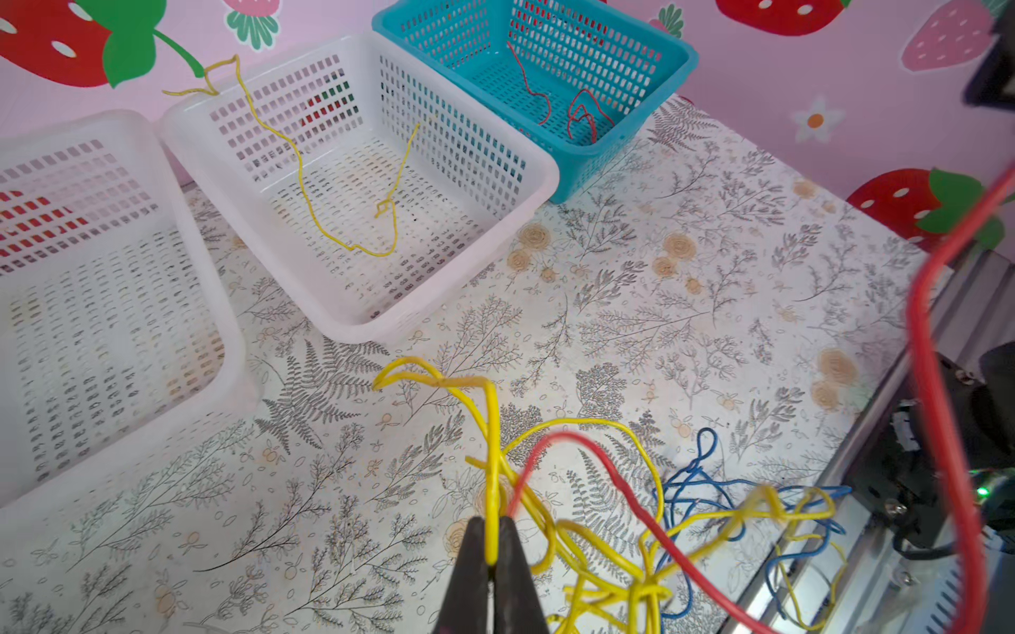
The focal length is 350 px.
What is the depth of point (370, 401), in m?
0.35
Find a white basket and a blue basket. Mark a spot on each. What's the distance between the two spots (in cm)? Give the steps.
White basket: pixel (347, 98), depth ≈ 47.0 cm
Blue basket: pixel (579, 45), depth ≈ 52.2 cm
Difference in the image plane ≈ 33.8 cm
Depth difference = 52.2 - 47.0 = 5.2 cm
Straight-line distance = sqrt(difference in the image plane^2 + depth difference^2) = sqrt(33.8^2 + 5.2^2) = 34.2 cm
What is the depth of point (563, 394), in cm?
35.9
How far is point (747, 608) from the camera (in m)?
0.29
